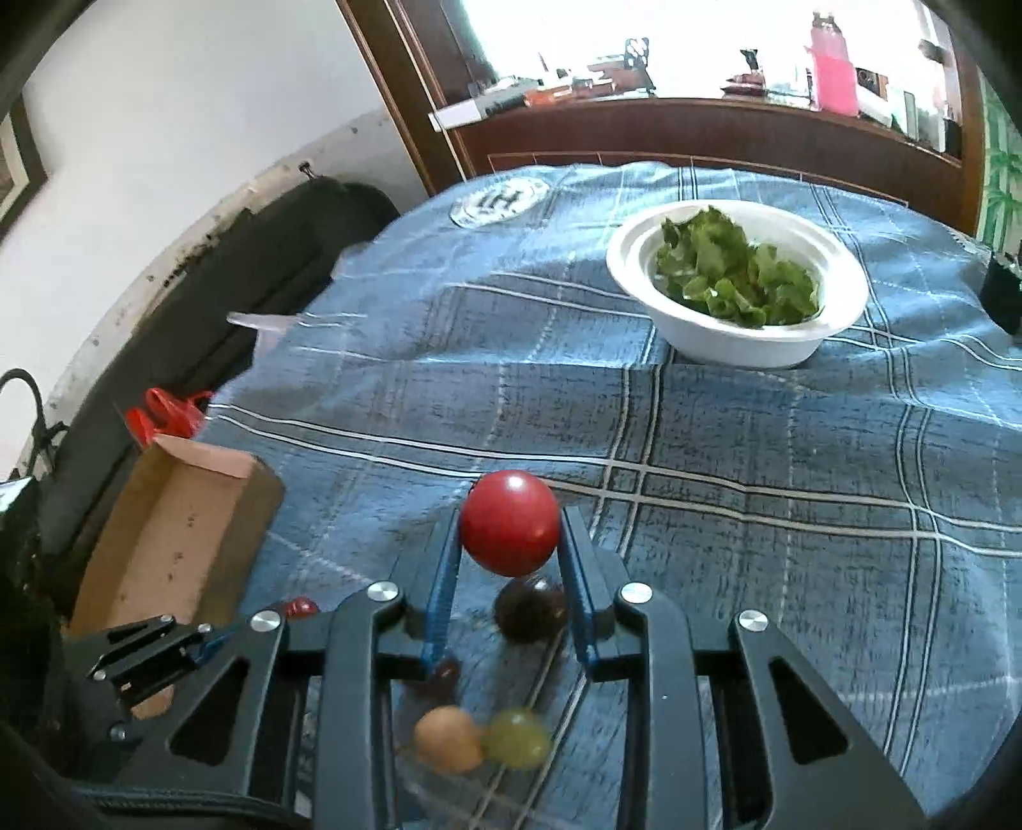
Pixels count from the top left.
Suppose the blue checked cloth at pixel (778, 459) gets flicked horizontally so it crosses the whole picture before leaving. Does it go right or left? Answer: Left
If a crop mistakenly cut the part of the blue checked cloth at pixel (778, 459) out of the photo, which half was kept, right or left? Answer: Left
